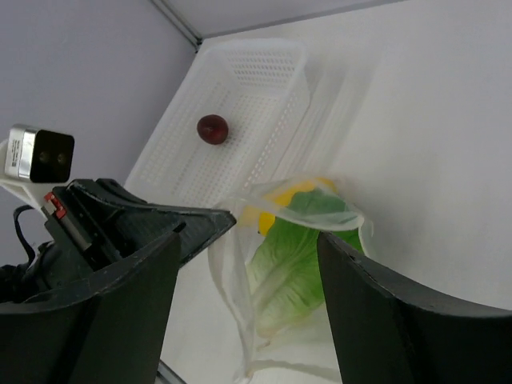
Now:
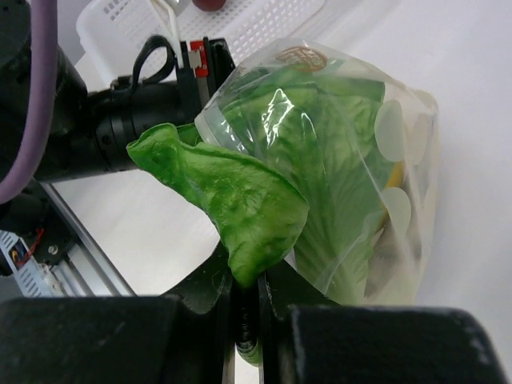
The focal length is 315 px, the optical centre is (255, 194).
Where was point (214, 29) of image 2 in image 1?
[222, 154]
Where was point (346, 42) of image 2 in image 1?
[331, 137]
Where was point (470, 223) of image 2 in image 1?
[494, 268]
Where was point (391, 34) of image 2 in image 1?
[365, 120]
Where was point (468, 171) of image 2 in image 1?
[473, 220]
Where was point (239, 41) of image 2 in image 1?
[245, 167]
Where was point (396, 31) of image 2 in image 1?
[368, 117]
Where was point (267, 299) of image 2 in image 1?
on the gripper
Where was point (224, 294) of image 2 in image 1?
on the gripper
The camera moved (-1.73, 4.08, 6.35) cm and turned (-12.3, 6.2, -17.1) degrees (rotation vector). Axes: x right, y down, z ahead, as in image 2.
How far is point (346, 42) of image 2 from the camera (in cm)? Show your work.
In image 1: (331, 137)
Lens distortion: small
Without the rotation = (331, 137) rotated by (12.3, -6.2, 17.1) degrees = (323, 88)
Disparity in y = 88 - 42 = 46 px
Pixels from centre = 88 - 194 = -106 px
Depth = (focal length * move down - pixels from centre * move ahead) / disparity = (315 * 4.08 - (-106) * 6.35) / 46 = (1285.2 - (-673.1)) / 46 = 1958.3 / 46 = 42.6 cm
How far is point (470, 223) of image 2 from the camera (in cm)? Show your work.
In image 1: (494, 268)
Lens distortion: small
Without the rotation = (494, 268) rotated by (12.3, -6.2, 17.1) degrees = (417, 252)
Disparity in x = 417 - 470 = -53 px
Pixels from centre = 417 - 255 = 162 px
Depth = (focal length * move right - pixels from centre * move ahead) / disparity = (315 * (-1.73) - 162 * 6.35) / (-53) = (-544.95 - 1028.7) / (-53) = -1573.65 / (-53) = 29.7 cm
